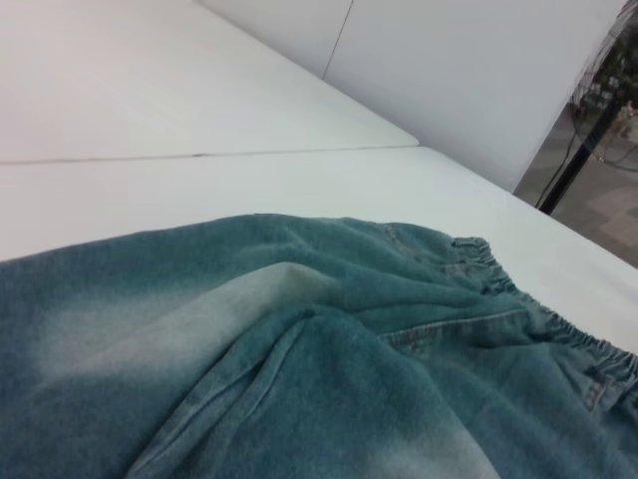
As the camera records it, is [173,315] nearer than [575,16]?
Yes

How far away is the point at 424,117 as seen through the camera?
97.8cm

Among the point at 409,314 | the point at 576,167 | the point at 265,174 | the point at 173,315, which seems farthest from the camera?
the point at 576,167

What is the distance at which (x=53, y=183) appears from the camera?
1.422 feet

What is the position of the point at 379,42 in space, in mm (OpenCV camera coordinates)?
(109, -327, 998)

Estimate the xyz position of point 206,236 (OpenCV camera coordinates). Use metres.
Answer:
(-0.071, -0.004, 0.405)

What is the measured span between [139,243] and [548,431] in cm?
27.4

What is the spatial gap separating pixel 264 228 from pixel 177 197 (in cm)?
9.9

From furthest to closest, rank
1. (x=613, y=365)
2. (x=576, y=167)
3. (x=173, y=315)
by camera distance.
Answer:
1. (x=576, y=167)
2. (x=613, y=365)
3. (x=173, y=315)

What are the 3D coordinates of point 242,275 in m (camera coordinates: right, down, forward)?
(-0.041, 0.019, 0.352)

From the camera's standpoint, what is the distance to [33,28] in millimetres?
702

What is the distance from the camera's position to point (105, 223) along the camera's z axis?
0.414 metres

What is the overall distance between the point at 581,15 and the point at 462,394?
2.167 feet

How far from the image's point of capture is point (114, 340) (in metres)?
0.316

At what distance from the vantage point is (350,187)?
25.58 inches

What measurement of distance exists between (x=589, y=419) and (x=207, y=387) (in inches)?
9.66

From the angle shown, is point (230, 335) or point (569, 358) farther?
point (569, 358)

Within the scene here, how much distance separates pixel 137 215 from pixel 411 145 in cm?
54.1

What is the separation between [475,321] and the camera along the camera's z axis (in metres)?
0.422

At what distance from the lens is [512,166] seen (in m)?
0.916

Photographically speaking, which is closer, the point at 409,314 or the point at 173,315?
the point at 173,315

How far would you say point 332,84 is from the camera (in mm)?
1060

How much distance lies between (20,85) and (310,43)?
2.012ft
